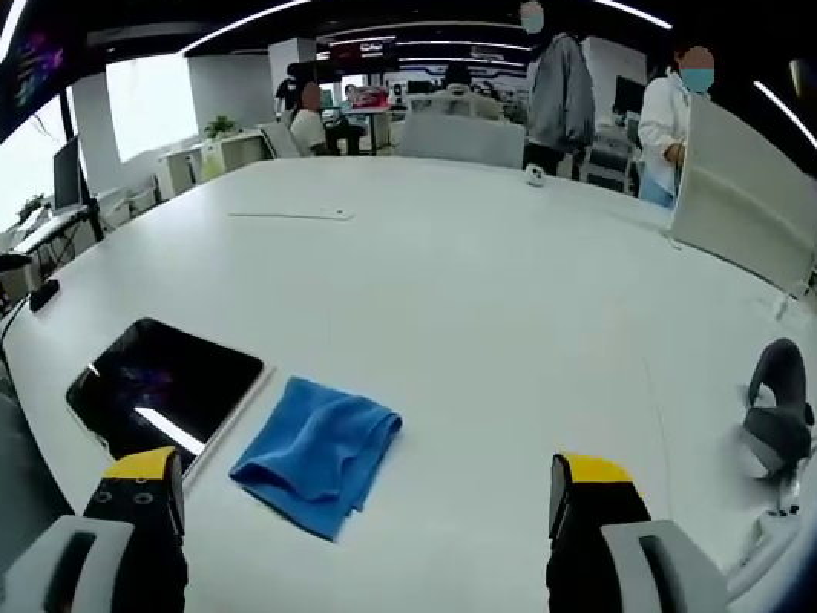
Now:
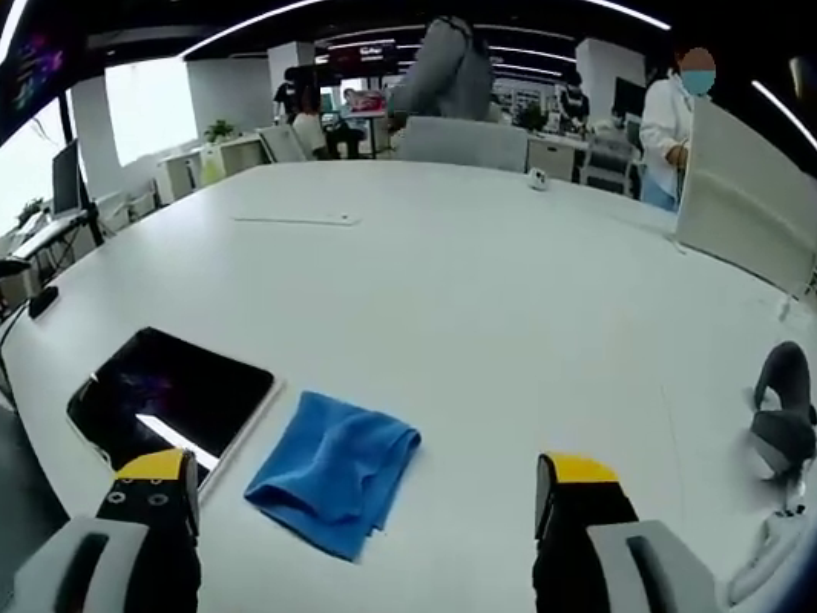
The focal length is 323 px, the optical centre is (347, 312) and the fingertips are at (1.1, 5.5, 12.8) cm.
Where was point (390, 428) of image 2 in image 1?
[371, 412]
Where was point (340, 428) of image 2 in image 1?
[323, 411]
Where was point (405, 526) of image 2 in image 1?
[386, 507]
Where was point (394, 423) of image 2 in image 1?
[375, 408]
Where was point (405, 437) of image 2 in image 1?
[386, 421]
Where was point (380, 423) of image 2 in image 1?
[362, 408]
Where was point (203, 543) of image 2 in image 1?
[188, 540]
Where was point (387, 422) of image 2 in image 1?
[368, 406]
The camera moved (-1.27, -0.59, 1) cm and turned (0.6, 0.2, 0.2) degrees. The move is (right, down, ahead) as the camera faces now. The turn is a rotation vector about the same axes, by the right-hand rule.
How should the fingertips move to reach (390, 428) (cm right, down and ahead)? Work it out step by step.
Match in image 1: (371, 412)
Lens distortion: small
Corrected for the turn = (371, 412) rotated by (-0.6, -0.2, -0.2) degrees = (370, 416)
Disparity in x = 370 - 390 = -20 px
Pixels from centre = 370 - 347 = 23 px
Depth = (focal length · move right - pixels from centre · move ahead) / disparity = (323 · (-1.27) - 23 · 1) / (-20) = (-410.21 - 23) / (-20) = -433.21 / (-20) = 21.7 cm
Right of the camera ≈ 3.0 cm
Down from the camera ≈ 8.2 cm
From the fingertips = (right, down, depth) - fingertips = (3.0, 8.2, 21.7) - (1.1, 5.5, 12.8) = (1.9, 2.7, 8.9) cm
Between the fingers? no
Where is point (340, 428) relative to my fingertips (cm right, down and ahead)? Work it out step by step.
Match in image 1: (323, 411)
Lens distortion: small
Corrected for the turn = (323, 411) rotated by (-0.6, -0.2, -0.2) degrees = (322, 415)
Disparity in x = 322 - 340 = -18 px
Pixels from centre = 322 - 347 = -25 px
Depth = (focal length · move right - pixels from centre · move ahead) / disparity = (323 · (-1.27) - (-25) · 1) / (-18) = (-410.21 - (-25)) / (-18) = -385.21 / (-18) = 21.4 cm
Right of the camera ≈ -0.5 cm
Down from the camera ≈ 8.0 cm
From the fingertips = (right, down, depth) - fingertips = (-0.5, 8.0, 21.4) - (1.1, 5.5, 12.8) = (-1.6, 2.5, 8.6) cm
Between the fingers? no
